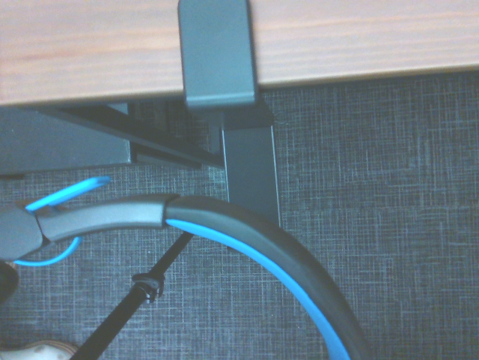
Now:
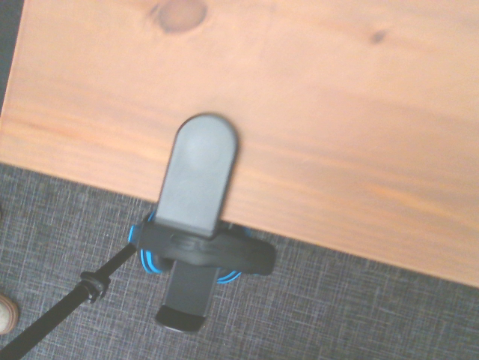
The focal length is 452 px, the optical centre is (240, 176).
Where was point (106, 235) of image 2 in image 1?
[148, 252]
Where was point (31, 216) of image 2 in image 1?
[69, 256]
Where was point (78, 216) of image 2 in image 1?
[115, 242]
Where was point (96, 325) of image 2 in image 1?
[163, 344]
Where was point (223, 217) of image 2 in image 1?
[260, 81]
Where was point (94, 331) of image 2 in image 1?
[162, 351]
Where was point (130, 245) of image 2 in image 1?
[173, 246]
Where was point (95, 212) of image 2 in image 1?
[130, 233]
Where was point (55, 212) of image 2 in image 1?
[92, 245]
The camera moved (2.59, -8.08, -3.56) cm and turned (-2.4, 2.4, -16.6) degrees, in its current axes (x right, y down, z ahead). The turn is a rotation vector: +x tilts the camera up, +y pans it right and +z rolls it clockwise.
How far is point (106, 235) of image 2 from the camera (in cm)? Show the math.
In image 1: (148, 252)
Lens distortion: small
Corrected for the turn = (148, 252) rotated by (2.4, -2.4, 16.6) degrees = (114, 201)
Parallax in y = 201 − 235 = -34 px
Pixels from centre = 201 − 176 = 25 px
Depth = (focal length × move down − pixels from centre × move ahead) ÷ parallax = (452 × (-8.08) − 25 × (-3.56)) ÷ (-34) = (-3652.16 − (-89)) ÷ (-34) = -3563.16 ÷ (-34) = 104.8 cm
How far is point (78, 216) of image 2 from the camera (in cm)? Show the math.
In image 1: (115, 242)
Lens distortion: small
Corrected for the turn = (115, 242) rotated by (2.4, -2.4, 16.6) degrees = (84, 182)
Parallax in y = 182 − 216 = -34 px
Pixels from centre = 182 − 176 = 6 px
Depth = (focal length × move down − pixels from centre × move ahead) ÷ parallax = (452 × (-8.08) − 6 × (-3.56)) ÷ (-34) = (-3652.16 − (-21.36)) ÷ (-34) = -3630.8 ÷ (-34) = 106.8 cm
